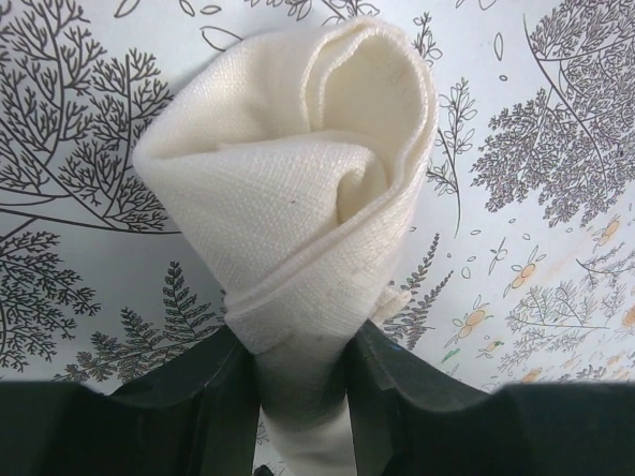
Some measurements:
distance, fingertips to the off-white napkin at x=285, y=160 ... 0.07 m.
